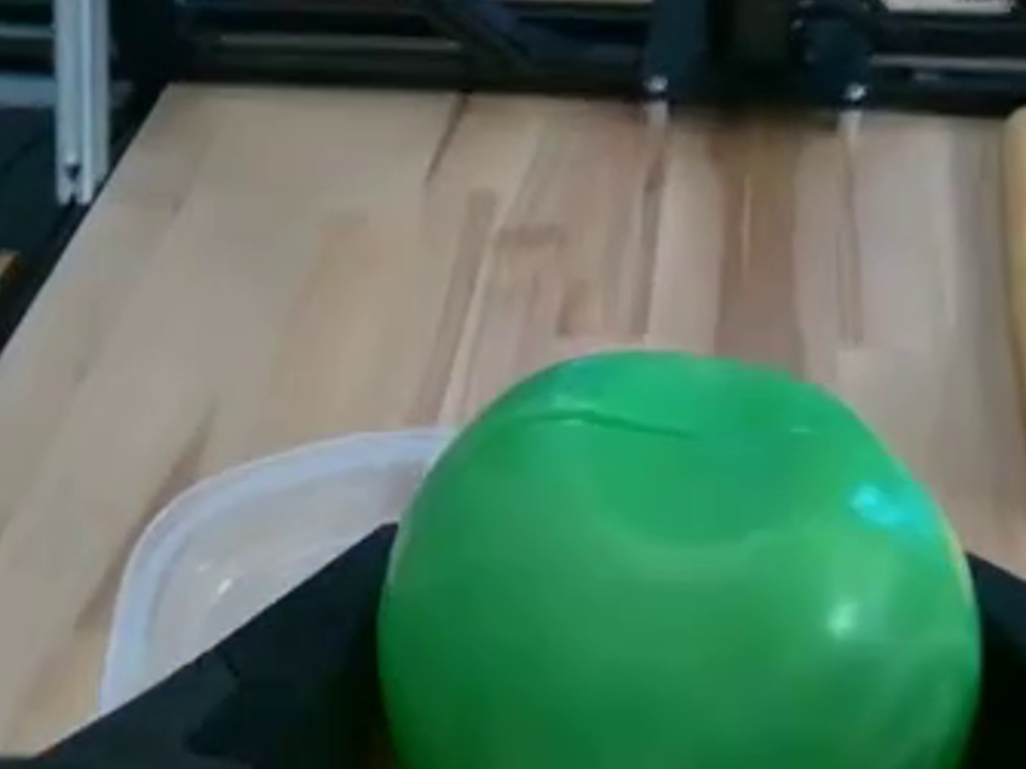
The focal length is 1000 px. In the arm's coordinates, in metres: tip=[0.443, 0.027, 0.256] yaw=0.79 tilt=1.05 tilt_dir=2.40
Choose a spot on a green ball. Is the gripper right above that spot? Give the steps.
Green ball: pixel (684, 626)
Going straight down, the gripper lands at: (658, 568)
Offset right in the picture ≈ 0.000 m
Offset up in the picture ≈ -0.023 m
Picture right, in the arm's axes = (cos(yaw), sin(yaw)) = (cos(0.79), sin(0.79)) = (0.704, 0.710)
Picture up, in the arm's axes = (-sin(yaw), cos(yaw)) = (-0.710, 0.704)
Move = offset right × picture right + offset up × picture up = 0.000 × (0.704, 0.710) + (-0.023) × (-0.710, 0.704) = (0.016, -0.016) m
Goal = tip + move = (0.443, 0.027) + (0.016, -0.016) = (0.459, 0.011) m
Length of the move = √(0.016² + (-0.016)²) = 0.023 m
Lined up (within 0.02 m)? 0.023 ≥ 0.02, so no
